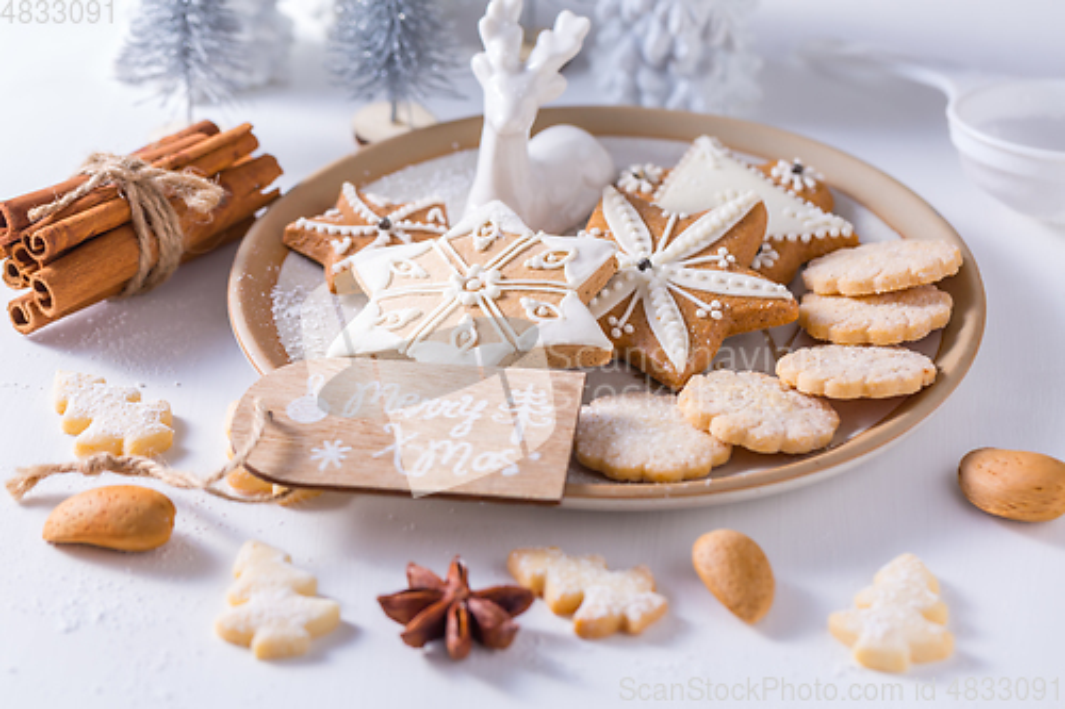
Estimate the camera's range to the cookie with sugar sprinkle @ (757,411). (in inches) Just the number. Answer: 16.6
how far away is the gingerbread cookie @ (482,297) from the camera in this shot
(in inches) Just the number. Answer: 17.7
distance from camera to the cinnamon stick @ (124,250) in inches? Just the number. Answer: 18.8
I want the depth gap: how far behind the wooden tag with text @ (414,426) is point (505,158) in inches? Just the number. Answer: 3.3
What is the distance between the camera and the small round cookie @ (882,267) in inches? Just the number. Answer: 18.3
